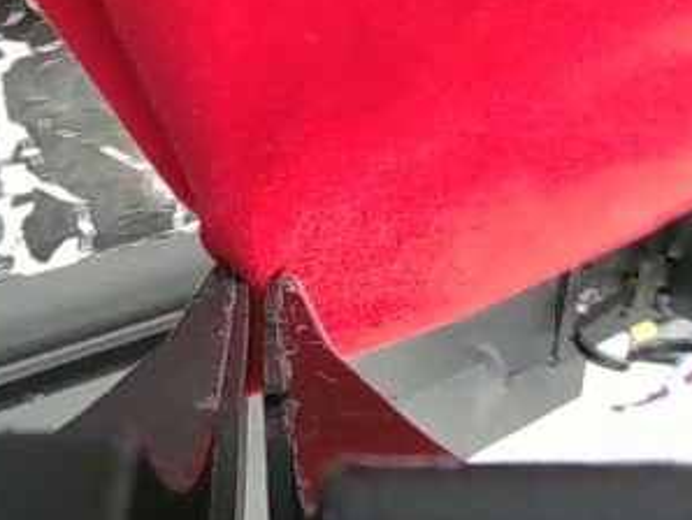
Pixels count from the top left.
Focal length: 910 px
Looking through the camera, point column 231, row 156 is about 14.2 centimetres away.
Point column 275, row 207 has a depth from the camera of 14.1 centimetres.
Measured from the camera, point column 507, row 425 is 46.5 centimetres away.
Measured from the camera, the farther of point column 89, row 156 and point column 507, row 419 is point column 507, row 419.
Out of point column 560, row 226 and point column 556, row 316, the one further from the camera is point column 556, row 316.
